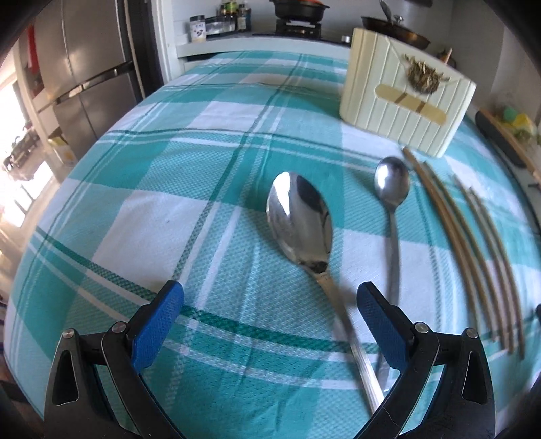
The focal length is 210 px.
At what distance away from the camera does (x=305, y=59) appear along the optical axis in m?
0.443

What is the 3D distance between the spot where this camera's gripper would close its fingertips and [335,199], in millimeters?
78

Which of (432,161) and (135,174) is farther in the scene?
(432,161)

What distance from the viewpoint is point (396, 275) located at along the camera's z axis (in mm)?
119

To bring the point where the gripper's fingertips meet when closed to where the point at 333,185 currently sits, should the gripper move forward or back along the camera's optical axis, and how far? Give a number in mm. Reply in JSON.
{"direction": "forward", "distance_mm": 32}

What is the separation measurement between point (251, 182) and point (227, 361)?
12.7 cm

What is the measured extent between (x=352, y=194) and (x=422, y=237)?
70 mm

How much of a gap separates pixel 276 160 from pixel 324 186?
4.8cm

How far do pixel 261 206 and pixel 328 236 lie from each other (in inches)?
2.06

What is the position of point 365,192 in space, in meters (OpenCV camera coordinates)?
(0.080, -0.026, 0.160)

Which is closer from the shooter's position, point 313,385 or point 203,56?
point 313,385

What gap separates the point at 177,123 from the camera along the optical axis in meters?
0.220

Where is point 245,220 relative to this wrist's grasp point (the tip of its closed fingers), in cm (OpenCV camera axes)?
(-1.5, -3.7, 1.1)

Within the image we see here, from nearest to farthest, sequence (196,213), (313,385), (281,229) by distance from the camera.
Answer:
(313,385), (281,229), (196,213)

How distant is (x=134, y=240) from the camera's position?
5.10 inches

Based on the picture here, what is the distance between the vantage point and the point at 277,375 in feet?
0.286

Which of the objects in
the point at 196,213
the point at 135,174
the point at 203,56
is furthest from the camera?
the point at 203,56

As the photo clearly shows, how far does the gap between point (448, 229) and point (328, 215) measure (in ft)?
0.418

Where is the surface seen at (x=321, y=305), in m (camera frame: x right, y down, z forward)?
(0.030, 0.046, 0.110)

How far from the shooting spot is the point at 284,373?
3.46 inches

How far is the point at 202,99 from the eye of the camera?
26.3 centimetres

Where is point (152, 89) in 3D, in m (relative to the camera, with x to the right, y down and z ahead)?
(-0.425, -0.491, 0.561)

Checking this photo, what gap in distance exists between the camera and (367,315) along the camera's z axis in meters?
0.093

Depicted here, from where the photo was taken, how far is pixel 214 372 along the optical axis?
87 mm

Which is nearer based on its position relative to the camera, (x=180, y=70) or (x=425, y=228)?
(x=425, y=228)

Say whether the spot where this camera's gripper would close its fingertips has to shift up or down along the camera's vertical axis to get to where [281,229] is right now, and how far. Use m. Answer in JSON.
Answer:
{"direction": "up", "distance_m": 0.032}

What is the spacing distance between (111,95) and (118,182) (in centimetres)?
83.3
